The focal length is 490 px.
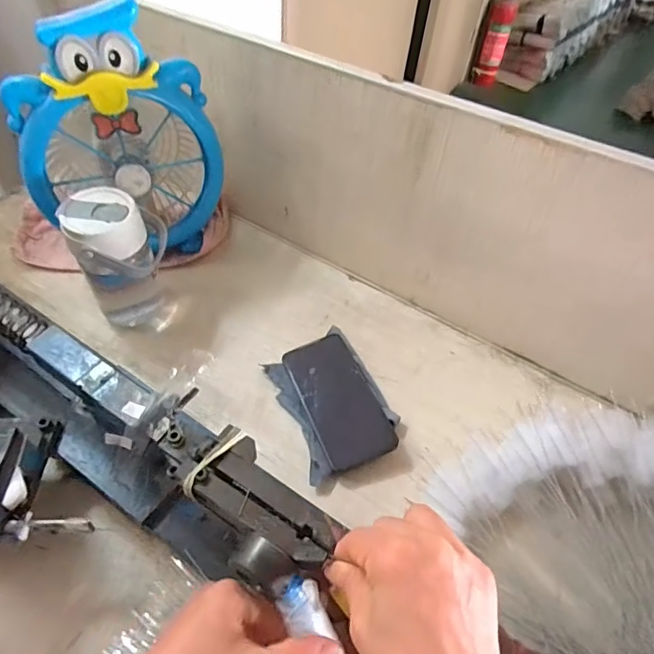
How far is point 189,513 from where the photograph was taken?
0.43 meters

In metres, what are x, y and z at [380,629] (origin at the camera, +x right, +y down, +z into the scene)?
(0.026, 0.149, 0.239)

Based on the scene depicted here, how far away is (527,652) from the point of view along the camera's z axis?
364 millimetres

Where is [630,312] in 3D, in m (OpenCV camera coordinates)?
(0.318, -0.015, 0.509)

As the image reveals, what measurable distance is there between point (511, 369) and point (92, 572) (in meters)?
0.50

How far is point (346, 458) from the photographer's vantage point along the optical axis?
19.93 inches

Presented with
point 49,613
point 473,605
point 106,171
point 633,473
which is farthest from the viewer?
point 106,171

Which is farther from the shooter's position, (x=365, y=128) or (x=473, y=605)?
(x=365, y=128)

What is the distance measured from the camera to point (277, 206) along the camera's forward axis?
2.293 ft

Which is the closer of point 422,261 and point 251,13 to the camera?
point 422,261

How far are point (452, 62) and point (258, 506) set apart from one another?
106.24 inches

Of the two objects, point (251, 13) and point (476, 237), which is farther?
point (251, 13)

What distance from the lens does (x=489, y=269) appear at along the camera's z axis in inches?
22.70

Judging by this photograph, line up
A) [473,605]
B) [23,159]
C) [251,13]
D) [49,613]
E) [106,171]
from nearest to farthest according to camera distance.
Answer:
[473,605]
[49,613]
[23,159]
[106,171]
[251,13]

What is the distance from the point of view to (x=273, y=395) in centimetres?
56.5

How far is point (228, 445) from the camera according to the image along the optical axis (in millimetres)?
345

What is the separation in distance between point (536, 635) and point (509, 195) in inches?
16.15

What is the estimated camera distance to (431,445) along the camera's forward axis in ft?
1.75

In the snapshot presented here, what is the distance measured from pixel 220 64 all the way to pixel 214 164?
0.390ft

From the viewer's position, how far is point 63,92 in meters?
0.50

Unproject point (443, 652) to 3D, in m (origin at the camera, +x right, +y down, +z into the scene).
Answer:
(0.054, 0.151, 0.226)

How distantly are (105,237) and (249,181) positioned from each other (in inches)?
10.19

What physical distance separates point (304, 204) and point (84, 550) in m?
0.48
